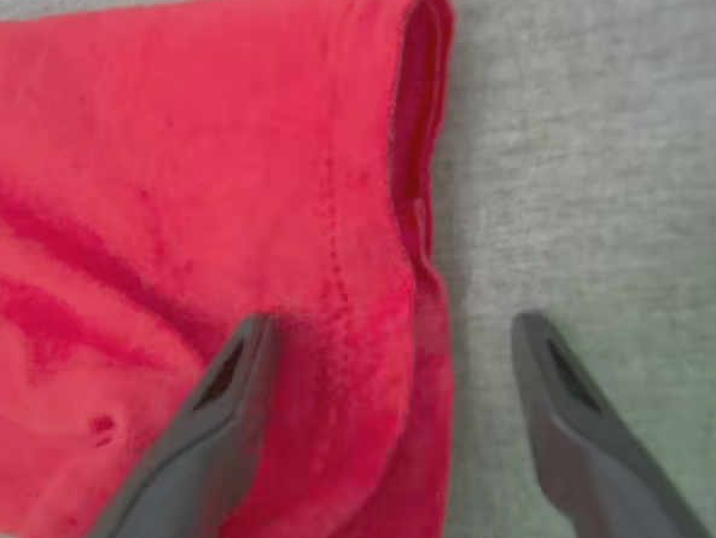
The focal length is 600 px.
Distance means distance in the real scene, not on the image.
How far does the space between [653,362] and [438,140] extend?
0.052m

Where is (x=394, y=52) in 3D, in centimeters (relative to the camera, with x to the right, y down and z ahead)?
(0.6, -3.5, 9.5)

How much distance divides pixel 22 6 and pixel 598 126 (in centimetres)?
13.3

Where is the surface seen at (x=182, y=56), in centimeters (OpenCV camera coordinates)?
(-3.3, -4.1, 11.5)

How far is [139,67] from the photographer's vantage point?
12.0 cm

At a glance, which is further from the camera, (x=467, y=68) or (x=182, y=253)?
(x=182, y=253)

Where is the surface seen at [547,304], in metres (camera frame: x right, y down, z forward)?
(0.032, 0.006, 0.099)

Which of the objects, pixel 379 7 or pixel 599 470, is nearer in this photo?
pixel 599 470

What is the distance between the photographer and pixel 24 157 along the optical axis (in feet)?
0.443

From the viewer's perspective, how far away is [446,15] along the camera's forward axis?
9.6 centimetres

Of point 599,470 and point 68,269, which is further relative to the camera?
point 68,269

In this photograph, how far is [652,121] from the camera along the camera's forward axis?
9.0 cm

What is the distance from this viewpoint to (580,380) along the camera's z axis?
8.6 centimetres

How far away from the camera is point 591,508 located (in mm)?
72

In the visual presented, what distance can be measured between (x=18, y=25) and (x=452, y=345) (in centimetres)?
11.8

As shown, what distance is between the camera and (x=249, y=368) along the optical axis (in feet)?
0.309

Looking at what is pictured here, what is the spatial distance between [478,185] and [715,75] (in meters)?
0.039

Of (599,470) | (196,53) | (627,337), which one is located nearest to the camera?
(599,470)

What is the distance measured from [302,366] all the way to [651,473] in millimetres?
65

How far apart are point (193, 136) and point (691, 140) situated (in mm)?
88

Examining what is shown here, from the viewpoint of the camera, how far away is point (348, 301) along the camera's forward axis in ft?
0.358

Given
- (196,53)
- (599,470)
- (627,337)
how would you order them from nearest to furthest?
(599,470) < (627,337) < (196,53)

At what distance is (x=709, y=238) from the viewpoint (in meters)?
0.088
